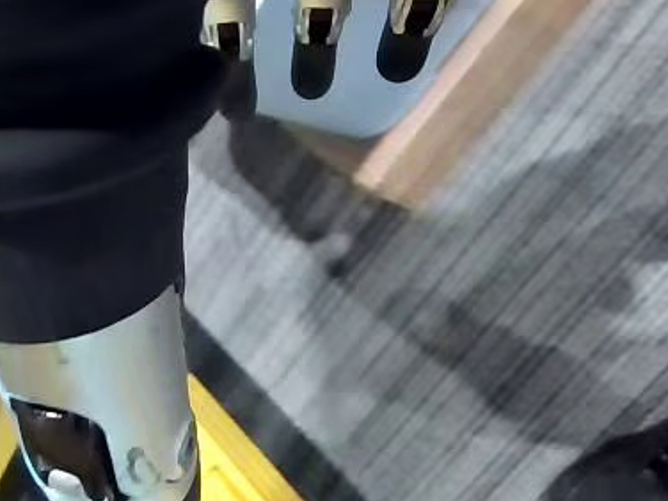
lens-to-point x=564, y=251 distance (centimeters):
58.9
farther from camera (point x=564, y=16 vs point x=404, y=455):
point x=404, y=455
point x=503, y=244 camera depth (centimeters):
60.5
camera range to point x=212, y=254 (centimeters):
71.1
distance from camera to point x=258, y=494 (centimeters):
43.3
